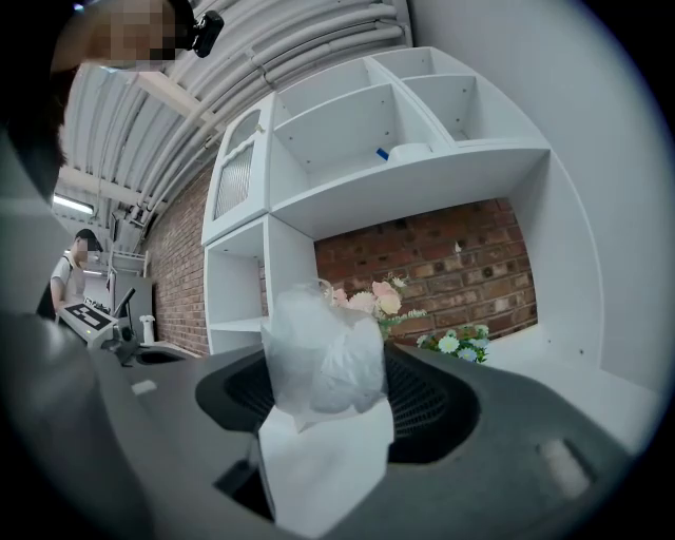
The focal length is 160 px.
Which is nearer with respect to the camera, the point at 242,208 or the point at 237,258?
the point at 242,208

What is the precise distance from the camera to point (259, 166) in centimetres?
35.6

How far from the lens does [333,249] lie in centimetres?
60.9

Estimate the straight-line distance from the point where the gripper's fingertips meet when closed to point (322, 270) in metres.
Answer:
0.513

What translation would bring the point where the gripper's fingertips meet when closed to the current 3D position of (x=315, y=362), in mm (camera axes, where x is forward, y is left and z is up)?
(-40, 2, 9)

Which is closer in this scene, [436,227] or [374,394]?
[374,394]

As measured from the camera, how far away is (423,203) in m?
0.386

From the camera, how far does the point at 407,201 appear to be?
376 mm

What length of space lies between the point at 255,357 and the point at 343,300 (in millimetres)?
251

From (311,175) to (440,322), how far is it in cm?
73.4

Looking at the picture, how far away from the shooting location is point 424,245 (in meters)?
0.499

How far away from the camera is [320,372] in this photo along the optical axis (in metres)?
0.066

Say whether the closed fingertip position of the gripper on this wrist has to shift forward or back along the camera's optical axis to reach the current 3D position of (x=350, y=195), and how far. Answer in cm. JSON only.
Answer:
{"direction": "forward", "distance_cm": 21.9}

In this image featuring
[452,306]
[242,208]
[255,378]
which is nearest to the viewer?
[255,378]

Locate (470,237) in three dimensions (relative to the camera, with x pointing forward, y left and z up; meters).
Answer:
(0.446, -0.464, 0.100)

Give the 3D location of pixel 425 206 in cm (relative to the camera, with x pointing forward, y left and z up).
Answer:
(40.4, -25.7, 17.4)

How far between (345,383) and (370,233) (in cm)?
54.5

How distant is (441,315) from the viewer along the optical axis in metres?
0.456

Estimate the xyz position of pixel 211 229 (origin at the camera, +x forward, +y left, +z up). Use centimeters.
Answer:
(40.6, 37.6, 11.5)

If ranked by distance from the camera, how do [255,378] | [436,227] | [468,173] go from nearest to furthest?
[255,378], [468,173], [436,227]

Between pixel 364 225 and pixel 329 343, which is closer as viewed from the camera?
pixel 329 343

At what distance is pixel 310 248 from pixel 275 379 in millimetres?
455

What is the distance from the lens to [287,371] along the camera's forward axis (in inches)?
2.72

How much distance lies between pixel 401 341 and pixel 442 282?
24.0 centimetres

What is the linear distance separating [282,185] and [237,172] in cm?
17.4

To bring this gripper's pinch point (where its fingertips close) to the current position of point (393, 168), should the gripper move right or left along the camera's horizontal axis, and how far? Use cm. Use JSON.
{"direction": "right", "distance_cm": 11.3}

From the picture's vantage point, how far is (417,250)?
506 millimetres
